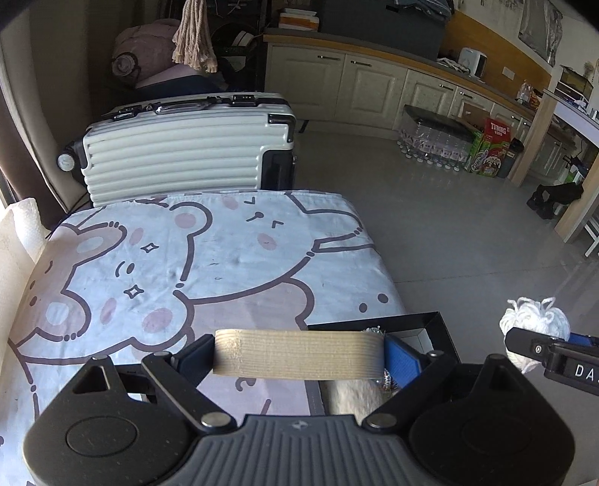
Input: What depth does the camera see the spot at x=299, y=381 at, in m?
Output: 0.33
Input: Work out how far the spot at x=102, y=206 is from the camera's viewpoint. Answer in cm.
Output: 53
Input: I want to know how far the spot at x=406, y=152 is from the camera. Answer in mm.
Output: 1339
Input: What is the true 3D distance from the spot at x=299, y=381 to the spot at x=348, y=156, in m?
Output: 1.09
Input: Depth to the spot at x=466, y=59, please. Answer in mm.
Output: 1381
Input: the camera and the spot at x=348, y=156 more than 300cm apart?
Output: No.
